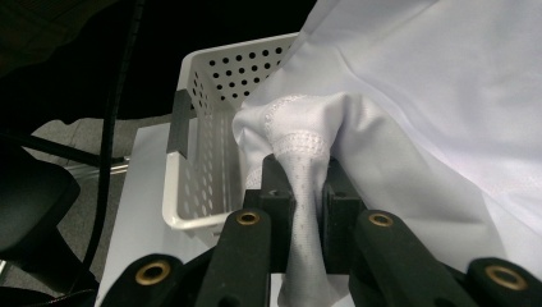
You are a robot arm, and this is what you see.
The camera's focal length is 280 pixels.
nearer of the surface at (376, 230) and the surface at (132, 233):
the surface at (376, 230)
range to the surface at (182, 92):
10.1 inches
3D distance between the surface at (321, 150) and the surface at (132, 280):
2.4 inches
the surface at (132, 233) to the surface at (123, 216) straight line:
0.9 inches
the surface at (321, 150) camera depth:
3.4 inches
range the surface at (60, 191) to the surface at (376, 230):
11.7 inches
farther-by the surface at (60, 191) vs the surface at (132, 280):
8.1 inches
